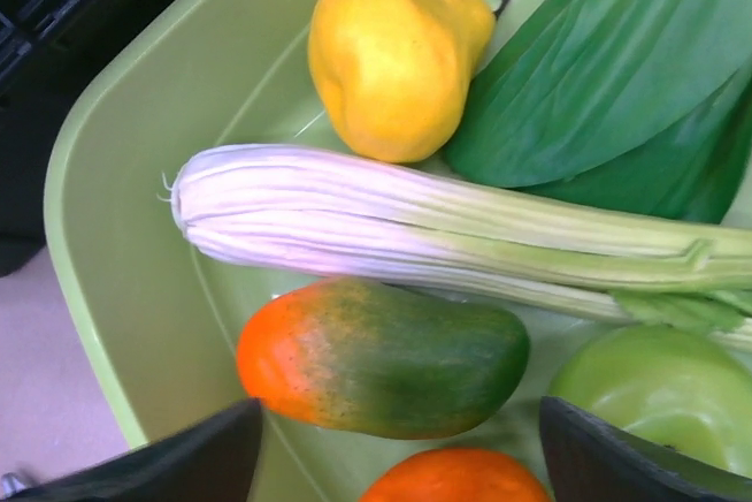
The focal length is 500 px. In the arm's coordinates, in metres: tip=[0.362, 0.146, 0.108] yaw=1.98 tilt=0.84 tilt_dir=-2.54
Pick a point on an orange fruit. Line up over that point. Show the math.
Orange fruit: pixel (458, 501)
Where the gripper would land: (423, 388)
Gap right in the image ≈ 0.013 m
Gap up in the image ≈ -0.038 m
Image right, in the arm's axes = (cos(yaw), sin(yaw)) = (cos(1.98), sin(1.98)) = (-0.398, 0.917)
Image up, in the arm's axes = (-sin(yaw), cos(yaw)) = (-0.917, -0.398)
Move = gap right × image right + gap up × image up = 0.013 × (-0.398, 0.917) + (-0.038) × (-0.917, -0.398) = (0.030, 0.027) m
Target = tip + move = (0.362, 0.146) + (0.030, 0.027) = (0.392, 0.173) m
Distance to move = √(0.030² + 0.027²) = 0.040 m
Lined up before moving (within 0.02 m)? 0.040 ≥ 0.02, so no
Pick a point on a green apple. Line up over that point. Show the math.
Green apple: pixel (651, 377)
Where the gripper would land: (423, 388)
Gap right in the image ≈ 0.079 m
Gap up in the image ≈ 0.006 m
Image right, in the arm's axes = (cos(yaw), sin(yaw)) = (cos(1.98), sin(1.98)) = (-0.398, 0.917)
Image up, in the arm's axes = (-sin(yaw), cos(yaw)) = (-0.917, -0.398)
Move = gap right × image right + gap up × image up = 0.079 × (-0.398, 0.917) + 0.006 × (-0.917, -0.398) = (-0.037, 0.070) m
Target = tip + move = (0.362, 0.146) + (-0.037, 0.070) = (0.325, 0.216) m
Distance to move = √((-0.037)² + 0.070²) = 0.079 m
Lined up before moving (within 0.02 m)? 0.079 ≥ 0.02, so no
